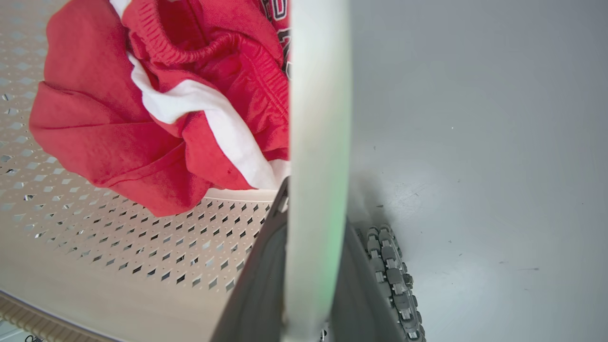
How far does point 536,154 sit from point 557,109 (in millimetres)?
75

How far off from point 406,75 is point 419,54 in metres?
0.035

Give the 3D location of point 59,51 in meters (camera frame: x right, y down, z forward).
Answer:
(-0.169, -0.081, 0.154)

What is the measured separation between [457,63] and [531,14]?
11.6 centimetres

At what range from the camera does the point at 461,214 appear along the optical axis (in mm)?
440

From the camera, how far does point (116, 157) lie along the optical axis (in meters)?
0.164

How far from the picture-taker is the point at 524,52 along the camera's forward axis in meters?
0.337

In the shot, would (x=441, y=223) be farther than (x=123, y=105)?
Yes

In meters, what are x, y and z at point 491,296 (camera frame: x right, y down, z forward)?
(0.407, 0.278, 0.485)

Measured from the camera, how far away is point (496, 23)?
33.3 cm

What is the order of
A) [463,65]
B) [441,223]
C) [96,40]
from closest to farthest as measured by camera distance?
[96,40] < [463,65] < [441,223]

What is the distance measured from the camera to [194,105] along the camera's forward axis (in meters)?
0.156

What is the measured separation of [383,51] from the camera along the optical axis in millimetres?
378

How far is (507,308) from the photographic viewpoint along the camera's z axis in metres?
0.486

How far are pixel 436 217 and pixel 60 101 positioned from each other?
0.539 meters

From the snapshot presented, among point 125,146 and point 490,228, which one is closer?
point 125,146

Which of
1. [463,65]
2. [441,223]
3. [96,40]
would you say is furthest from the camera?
[441,223]

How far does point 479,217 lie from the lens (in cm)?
43.3

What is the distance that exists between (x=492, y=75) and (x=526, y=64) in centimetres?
4.9

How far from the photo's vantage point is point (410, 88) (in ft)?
1.270

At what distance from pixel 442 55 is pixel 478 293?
0.493 metres

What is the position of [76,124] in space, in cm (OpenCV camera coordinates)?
(-15.5, -2.9, 15.6)

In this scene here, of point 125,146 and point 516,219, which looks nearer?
point 125,146
